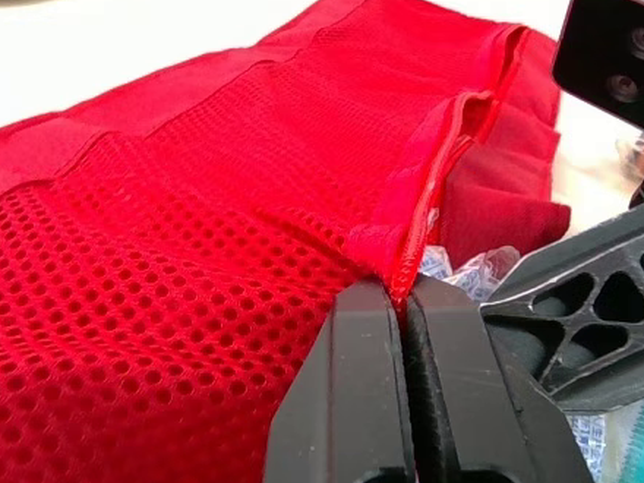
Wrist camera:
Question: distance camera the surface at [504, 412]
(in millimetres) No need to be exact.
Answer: 62

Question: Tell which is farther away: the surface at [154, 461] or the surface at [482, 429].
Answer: surface at [154, 461]

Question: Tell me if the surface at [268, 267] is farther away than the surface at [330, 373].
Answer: Yes.

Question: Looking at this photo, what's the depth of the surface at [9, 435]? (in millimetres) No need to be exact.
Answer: 94

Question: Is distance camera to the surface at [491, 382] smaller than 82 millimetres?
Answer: Yes.

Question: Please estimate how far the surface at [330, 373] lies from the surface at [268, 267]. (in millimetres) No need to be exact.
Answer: 58

